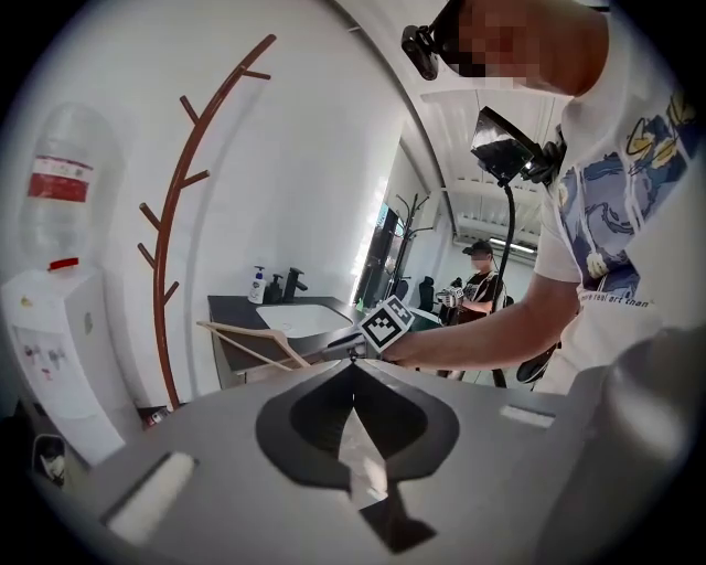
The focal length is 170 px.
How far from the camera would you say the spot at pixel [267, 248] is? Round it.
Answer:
0.75 m.
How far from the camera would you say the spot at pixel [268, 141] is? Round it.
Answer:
0.58 m.
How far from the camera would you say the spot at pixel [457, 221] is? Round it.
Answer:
3.47 m.
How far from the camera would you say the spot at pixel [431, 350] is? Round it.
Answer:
0.25 m.
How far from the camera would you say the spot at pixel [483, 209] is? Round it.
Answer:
2.72 m.
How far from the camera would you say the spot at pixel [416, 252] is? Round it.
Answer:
2.50 m.
